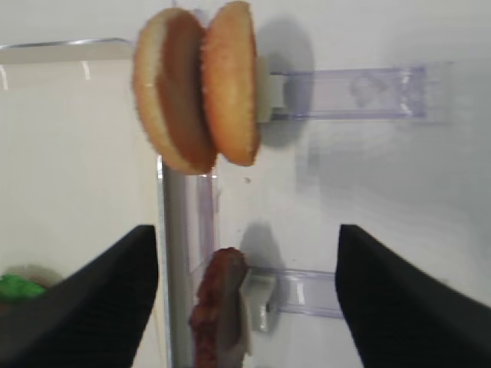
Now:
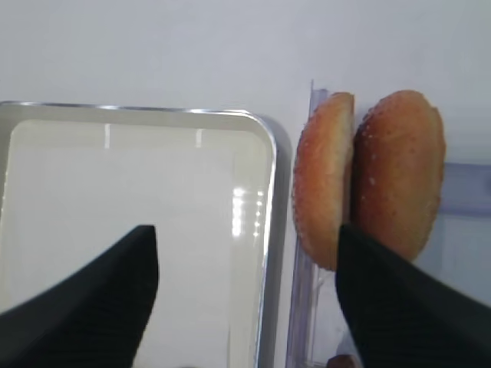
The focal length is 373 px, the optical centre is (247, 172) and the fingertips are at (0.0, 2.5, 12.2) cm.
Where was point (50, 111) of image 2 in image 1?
out of view
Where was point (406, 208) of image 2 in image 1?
[228, 110]
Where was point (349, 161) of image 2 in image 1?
[164, 72]
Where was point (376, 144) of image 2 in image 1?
[205, 55]
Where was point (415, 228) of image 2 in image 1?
[240, 128]
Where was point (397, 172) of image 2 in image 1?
[216, 78]
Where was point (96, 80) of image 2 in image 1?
out of view
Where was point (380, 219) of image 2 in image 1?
[215, 123]
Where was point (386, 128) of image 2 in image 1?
[210, 38]
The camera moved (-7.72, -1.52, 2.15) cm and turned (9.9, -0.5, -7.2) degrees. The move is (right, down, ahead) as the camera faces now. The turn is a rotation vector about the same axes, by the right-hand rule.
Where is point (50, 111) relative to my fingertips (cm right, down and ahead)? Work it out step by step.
Match in image 1: out of view, so can't triangulate
Depth ≈ 31.1 cm
Right of the camera ≈ -16.3 cm
Down from the camera ≈ -5.0 cm
From the fingertips = (right, down, depth) - fingertips = (-16.3, -5.0, 31.1) - (0.0, 2.5, 12.2) = (-16.3, -7.5, 18.9) cm
Between the fingers? no
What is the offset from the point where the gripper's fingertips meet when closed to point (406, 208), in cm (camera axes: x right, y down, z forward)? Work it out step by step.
Match in image 1: (228, 110)
Lens distortion: small
With the camera's turn undone = (228, 110) rotated by (-9.9, 0.5, 7.2) degrees = (235, 173)
Shift in x = 235 - 406 = -171 px
Pixels from centre = 235 - 247 = -12 px
Depth = (focal length × move right - pixels from centre × move ahead) / shift = (373 × (-7.72) - (-12) × 2.15) / (-171) = (-2879.56 - (-25.8)) / (-171) = -2853.76 / (-171) = 16.7 cm
Right of the camera = (x - centre x) × depth / focal length = (406 - 247) × 16.7 / 373 = 7.1 cm
Down from the camera = (y - centre y) × depth / focal length = (208 - 172) × 16.7 / 373 = 1.6 cm
From the fingertips = (right, down, depth) - fingertips = (7.1, 1.6, 16.7) - (0.0, 2.5, 12.2) = (7.1, -0.9, 4.5) cm
Between the fingers? no
